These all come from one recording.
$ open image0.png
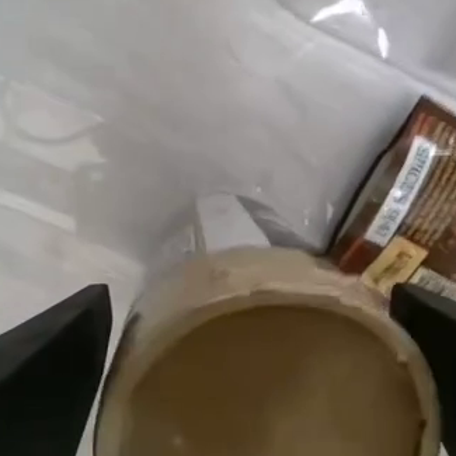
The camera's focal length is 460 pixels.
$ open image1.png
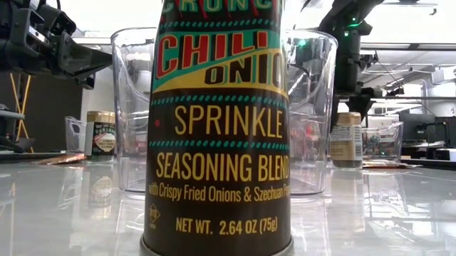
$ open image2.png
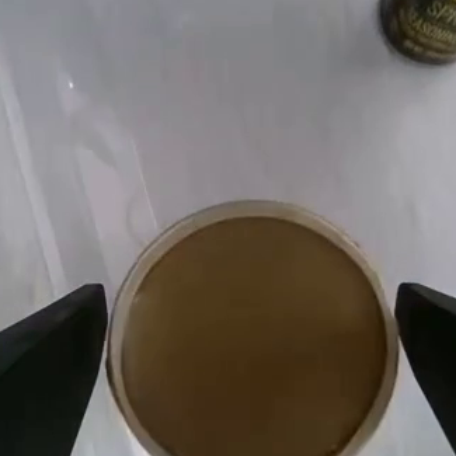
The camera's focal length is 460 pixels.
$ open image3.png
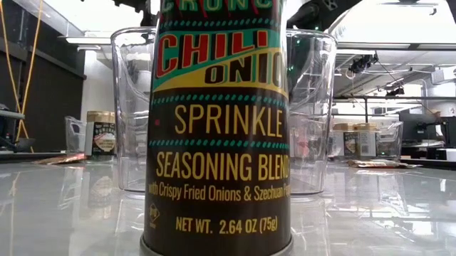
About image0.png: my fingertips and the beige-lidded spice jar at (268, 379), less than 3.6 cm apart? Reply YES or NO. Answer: YES
